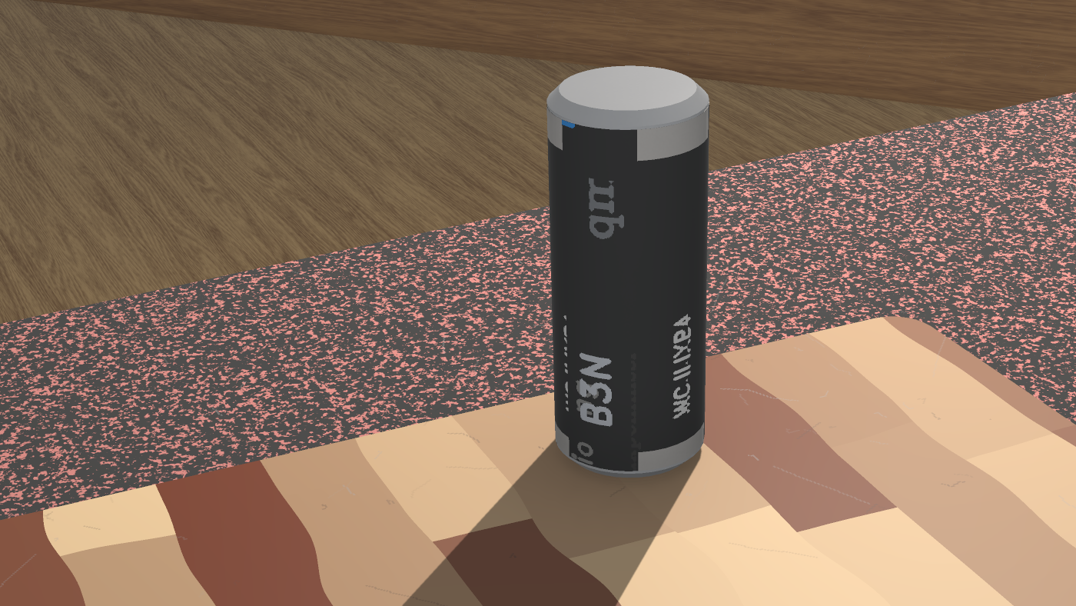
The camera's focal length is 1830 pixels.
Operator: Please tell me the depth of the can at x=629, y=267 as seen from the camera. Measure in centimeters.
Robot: 59.6
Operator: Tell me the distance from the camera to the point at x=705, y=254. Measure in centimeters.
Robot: 61.5
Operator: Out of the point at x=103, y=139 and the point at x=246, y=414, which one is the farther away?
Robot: point at x=103, y=139
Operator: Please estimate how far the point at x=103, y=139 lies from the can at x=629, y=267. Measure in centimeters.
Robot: 326.7
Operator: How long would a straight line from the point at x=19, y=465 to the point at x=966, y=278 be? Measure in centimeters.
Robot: 39.5
